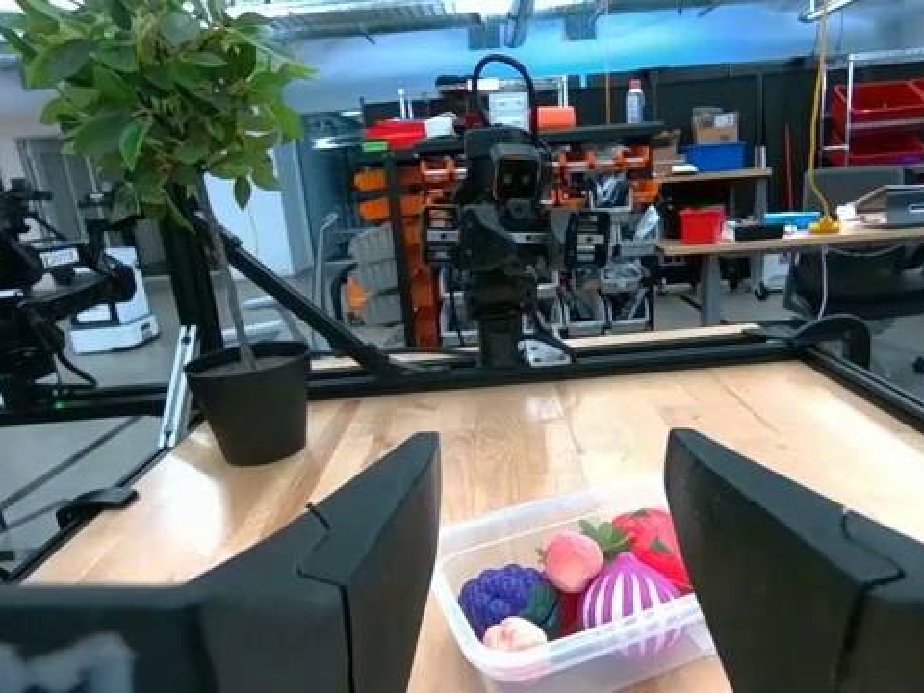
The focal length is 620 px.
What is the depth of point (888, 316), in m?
2.683
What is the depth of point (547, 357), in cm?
77.6
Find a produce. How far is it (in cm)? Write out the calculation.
Pixel: (572, 551)
Endpoints: (551, 582), (589, 539)
Apparent size = sqrt((589 - 551)^2 + (582 - 539)^2) = 57 px
Physical size ≈ 3.0 cm
Distance = focal length * physical size / apparent size = 620 * 3.0 / 57 = 32.6 cm
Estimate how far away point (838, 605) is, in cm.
6.0
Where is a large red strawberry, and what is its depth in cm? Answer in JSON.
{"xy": [645, 522], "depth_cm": 35.5}
